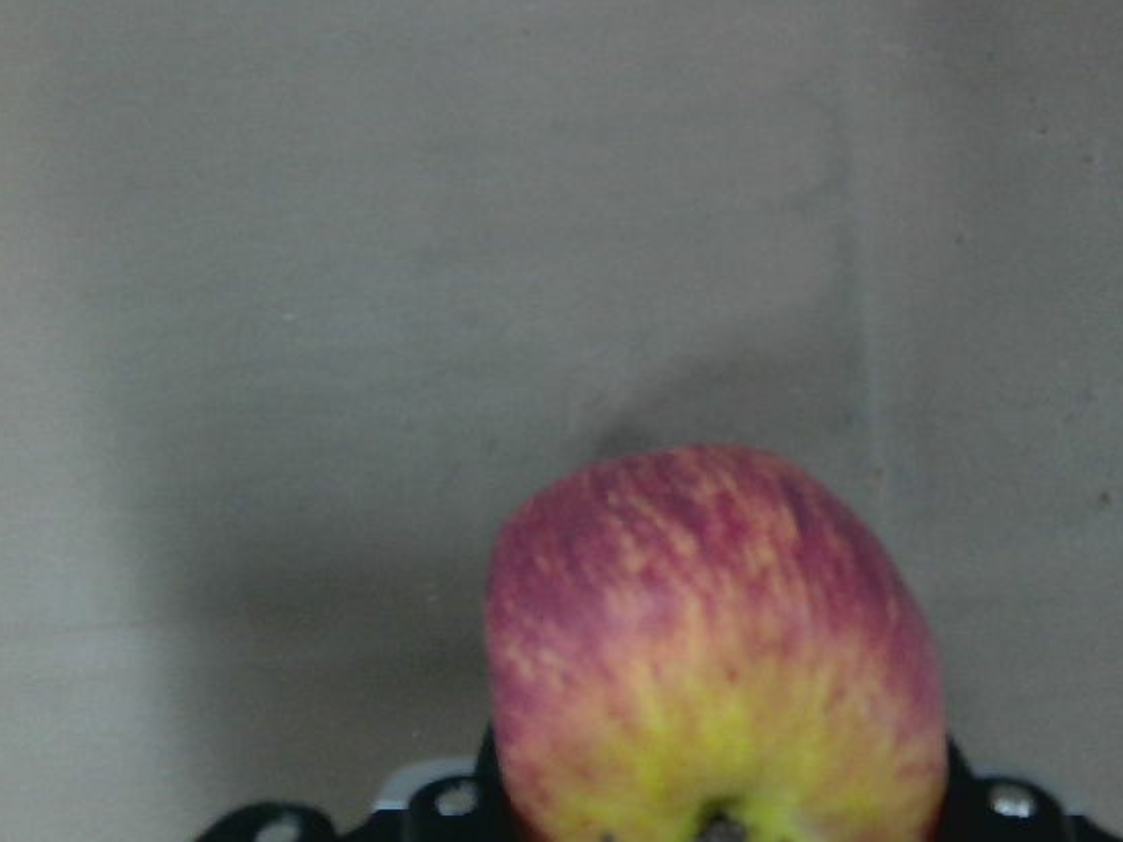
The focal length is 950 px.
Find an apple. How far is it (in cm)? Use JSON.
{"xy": [719, 718], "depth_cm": 9.7}
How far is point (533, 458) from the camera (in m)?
0.177
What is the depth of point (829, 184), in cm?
16.9
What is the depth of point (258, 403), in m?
0.177
